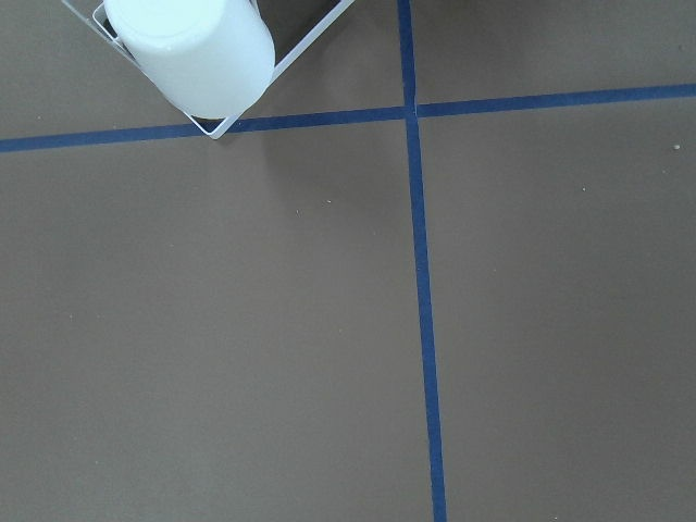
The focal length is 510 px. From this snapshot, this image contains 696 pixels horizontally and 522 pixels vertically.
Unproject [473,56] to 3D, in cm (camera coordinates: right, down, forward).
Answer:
(9.6, -15.9, 38.7)

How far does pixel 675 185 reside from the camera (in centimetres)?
38.1

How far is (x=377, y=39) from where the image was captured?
389mm

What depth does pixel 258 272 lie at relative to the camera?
393mm

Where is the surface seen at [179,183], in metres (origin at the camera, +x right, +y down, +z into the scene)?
(-0.132, -0.063, 0.395)

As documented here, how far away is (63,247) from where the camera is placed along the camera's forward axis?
15.70 inches

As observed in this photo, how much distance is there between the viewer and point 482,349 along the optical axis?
387 mm

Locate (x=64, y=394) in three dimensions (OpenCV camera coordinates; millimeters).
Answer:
(-224, 103, 399)

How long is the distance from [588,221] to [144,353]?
0.36m

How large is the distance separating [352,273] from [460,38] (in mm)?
198

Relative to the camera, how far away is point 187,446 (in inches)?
15.59

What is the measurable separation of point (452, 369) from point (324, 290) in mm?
115

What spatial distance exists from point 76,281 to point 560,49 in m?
0.41

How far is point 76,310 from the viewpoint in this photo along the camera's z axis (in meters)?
0.40

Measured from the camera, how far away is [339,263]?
39.1cm

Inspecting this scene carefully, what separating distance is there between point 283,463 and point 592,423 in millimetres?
239

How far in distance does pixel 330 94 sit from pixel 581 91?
0.627 feet

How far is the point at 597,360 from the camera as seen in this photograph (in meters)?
0.38
